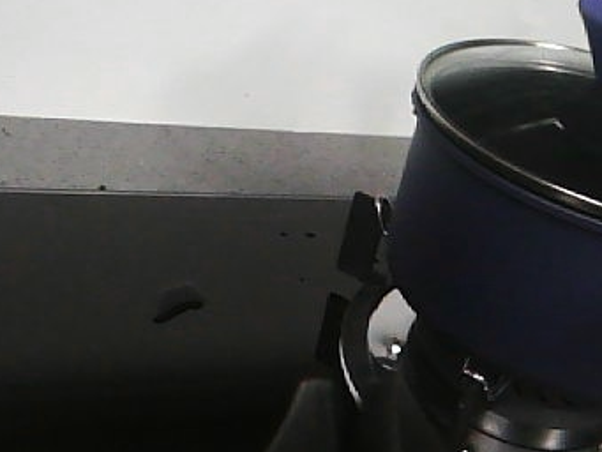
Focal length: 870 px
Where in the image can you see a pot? (567,267)
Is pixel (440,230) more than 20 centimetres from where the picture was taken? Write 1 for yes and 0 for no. 1
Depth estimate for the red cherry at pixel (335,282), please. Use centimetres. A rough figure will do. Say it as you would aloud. Not found
